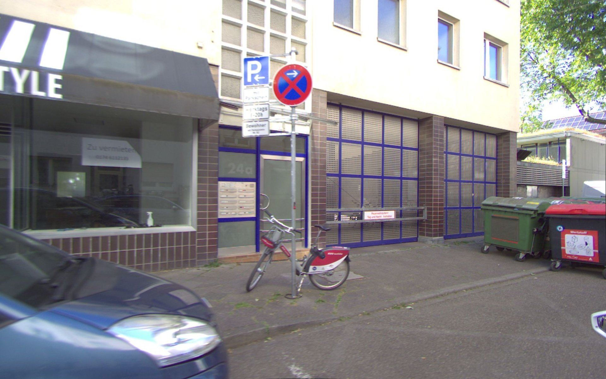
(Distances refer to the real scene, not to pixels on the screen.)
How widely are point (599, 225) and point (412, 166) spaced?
451 cm

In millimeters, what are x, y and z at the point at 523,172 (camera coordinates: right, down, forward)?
(17187, -1421, 24475)

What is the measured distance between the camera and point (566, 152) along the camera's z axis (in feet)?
92.4

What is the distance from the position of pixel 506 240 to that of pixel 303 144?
5.50 m

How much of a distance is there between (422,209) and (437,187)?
30.6 inches

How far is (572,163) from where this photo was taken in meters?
28.8

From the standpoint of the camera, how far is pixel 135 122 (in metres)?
8.69

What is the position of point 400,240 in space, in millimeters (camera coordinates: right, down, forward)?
(2813, 1392, 9224)

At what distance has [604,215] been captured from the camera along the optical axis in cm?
605

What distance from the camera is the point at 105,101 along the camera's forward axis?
399 centimetres

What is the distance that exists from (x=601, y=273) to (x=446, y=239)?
3818mm

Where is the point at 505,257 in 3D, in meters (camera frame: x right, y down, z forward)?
(4.89, 1.54, 7.60)

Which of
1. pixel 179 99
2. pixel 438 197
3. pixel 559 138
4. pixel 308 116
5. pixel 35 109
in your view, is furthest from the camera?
pixel 559 138

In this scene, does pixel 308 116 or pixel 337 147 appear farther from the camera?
pixel 337 147

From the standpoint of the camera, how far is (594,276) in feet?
20.1

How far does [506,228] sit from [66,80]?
29.6 ft

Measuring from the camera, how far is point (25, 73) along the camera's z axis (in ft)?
11.7

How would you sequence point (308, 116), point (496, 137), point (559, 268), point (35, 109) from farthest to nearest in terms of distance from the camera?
1. point (496, 137)
2. point (35, 109)
3. point (559, 268)
4. point (308, 116)

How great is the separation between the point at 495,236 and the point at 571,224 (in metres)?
1.61

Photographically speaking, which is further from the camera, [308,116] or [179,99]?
[308,116]

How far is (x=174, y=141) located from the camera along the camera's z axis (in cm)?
809

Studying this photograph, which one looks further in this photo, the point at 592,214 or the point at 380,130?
the point at 380,130

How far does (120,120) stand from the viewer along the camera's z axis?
8347 mm
